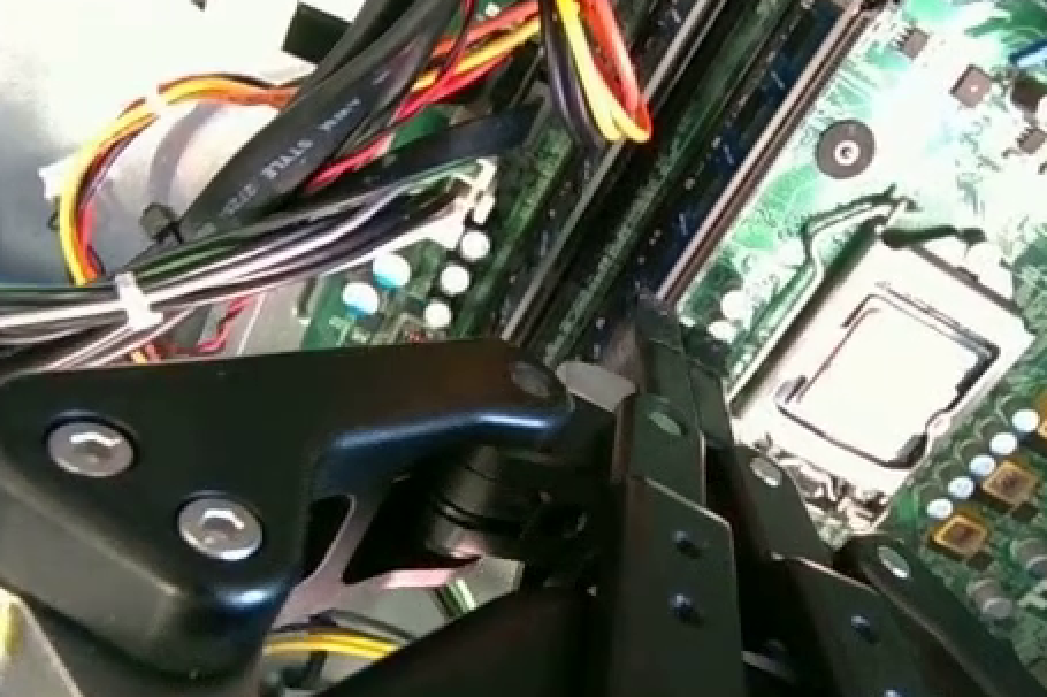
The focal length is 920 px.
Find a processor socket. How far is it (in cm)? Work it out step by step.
Pixel: (903, 343)
Endpoints: (798, 456), (965, 276)
Size in pixels = √((965 - 798)² + (456 - 276)²) = 246 px
Real size ≈ 5.4 cm
Distance from the camera = focal length · real size / size in pixels = 920 · 5.4 / 246 = 20.2 cm
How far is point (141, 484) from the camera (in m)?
0.07
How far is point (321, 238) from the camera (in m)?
0.14
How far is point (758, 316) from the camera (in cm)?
20.2
